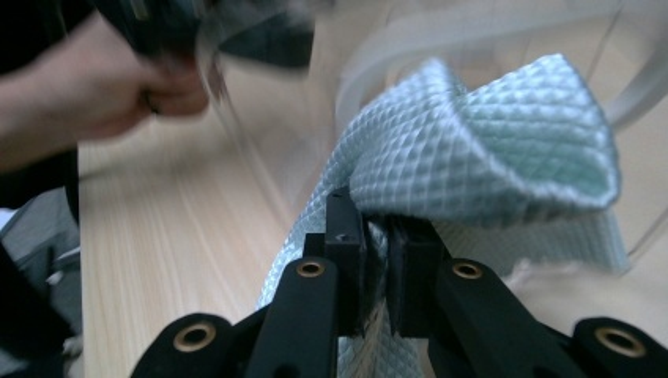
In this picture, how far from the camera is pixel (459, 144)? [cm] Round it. 7
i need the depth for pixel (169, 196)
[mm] 270
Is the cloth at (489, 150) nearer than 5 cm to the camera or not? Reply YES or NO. NO
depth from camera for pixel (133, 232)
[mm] 251
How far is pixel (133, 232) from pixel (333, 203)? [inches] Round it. 9
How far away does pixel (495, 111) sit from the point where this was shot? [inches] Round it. 3
